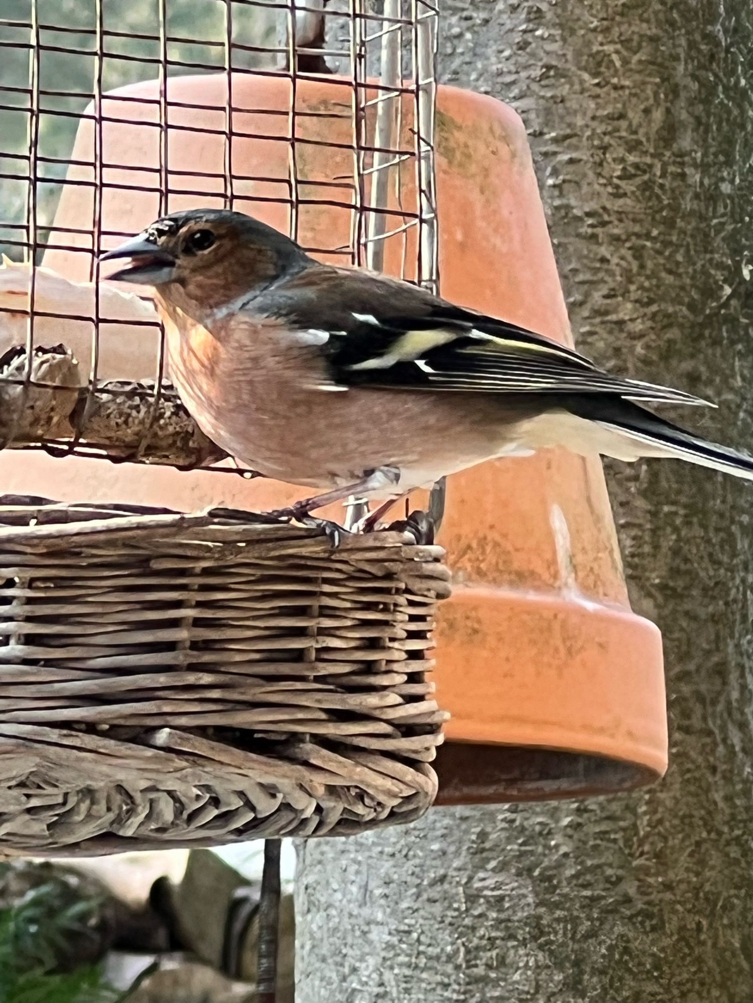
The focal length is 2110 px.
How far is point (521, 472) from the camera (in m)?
0.480
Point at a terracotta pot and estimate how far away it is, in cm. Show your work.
Position in the image: (502, 516)
Endpoints: (211, 80), (627, 787)
Apparent span = sqrt((627 - 211)^2 + (787 - 80)^2) = 820 px
True span: about 18.5 cm
Distance = focal length * true span / apparent span = 2110 * 18.5 / 820 = 47.6 cm
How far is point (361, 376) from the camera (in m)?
0.418
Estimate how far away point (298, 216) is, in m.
0.476
